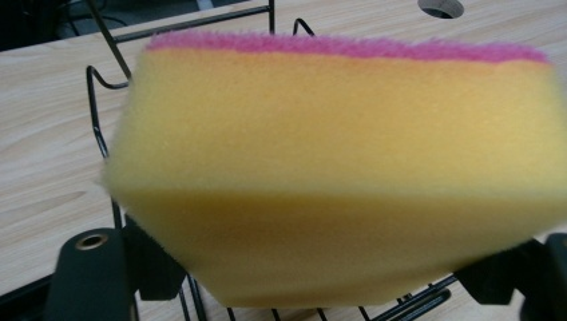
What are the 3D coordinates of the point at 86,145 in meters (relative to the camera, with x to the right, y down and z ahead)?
(-0.144, -0.011, 0.210)

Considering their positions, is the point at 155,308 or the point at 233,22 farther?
the point at 233,22

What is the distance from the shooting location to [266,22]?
0.298 m

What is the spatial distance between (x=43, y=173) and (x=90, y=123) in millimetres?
47

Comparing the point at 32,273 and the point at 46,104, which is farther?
the point at 46,104

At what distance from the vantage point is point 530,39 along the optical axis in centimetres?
29.1

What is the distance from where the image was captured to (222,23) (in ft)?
0.964

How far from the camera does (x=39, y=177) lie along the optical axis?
0.639ft

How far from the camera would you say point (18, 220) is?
0.179 meters

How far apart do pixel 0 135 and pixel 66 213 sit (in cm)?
9.3

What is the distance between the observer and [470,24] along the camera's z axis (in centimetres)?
30.2

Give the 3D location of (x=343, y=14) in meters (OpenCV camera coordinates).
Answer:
(0.063, -0.156, 0.307)

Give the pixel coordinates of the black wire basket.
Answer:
(92,106)

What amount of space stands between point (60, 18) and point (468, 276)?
6.140ft

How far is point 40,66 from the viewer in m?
0.253

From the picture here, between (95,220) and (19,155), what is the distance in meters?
0.083

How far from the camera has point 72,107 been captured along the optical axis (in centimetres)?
22.9

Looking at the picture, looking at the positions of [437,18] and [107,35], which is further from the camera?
[437,18]
